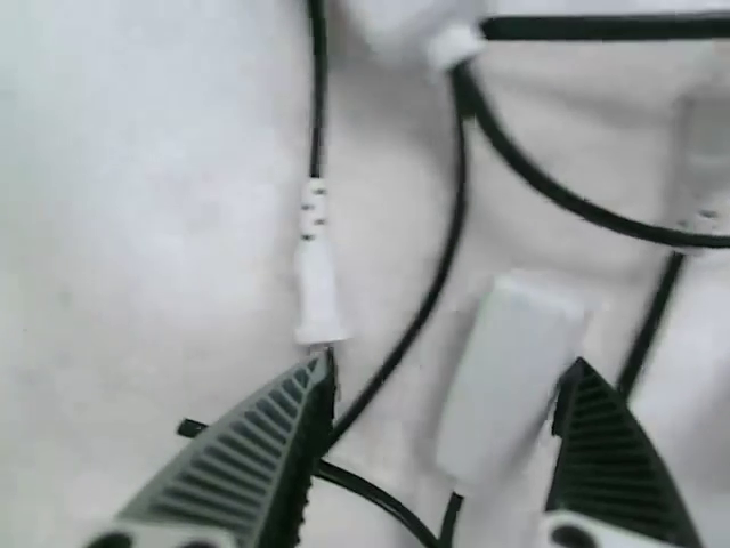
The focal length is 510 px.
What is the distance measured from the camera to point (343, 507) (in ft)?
0.500

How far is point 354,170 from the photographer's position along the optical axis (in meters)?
0.131

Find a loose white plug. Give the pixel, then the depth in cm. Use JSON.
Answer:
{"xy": [317, 299], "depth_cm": 13.9}

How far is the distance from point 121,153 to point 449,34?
8.7 centimetres

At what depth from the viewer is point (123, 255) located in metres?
0.140

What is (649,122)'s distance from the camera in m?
0.124

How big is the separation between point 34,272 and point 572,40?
15.0 centimetres

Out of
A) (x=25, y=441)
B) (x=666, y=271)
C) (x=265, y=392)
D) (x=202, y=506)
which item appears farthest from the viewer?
(x=25, y=441)

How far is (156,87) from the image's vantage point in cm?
13.0

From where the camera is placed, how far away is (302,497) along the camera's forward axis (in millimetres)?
97

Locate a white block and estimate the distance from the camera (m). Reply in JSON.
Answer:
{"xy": [502, 378], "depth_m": 0.126}

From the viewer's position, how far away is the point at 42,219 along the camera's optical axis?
0.139 m

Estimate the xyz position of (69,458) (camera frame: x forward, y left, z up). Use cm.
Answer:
(15.5, 8.9, -5.5)

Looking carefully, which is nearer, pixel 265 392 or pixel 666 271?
pixel 265 392

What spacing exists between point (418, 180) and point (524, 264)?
0.114ft

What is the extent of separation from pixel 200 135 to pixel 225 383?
0.068 meters

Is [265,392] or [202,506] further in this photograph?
[265,392]

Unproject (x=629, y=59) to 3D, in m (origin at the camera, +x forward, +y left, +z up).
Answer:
(0.121, -0.062, 0.050)

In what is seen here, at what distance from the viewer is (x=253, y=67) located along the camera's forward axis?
0.418ft
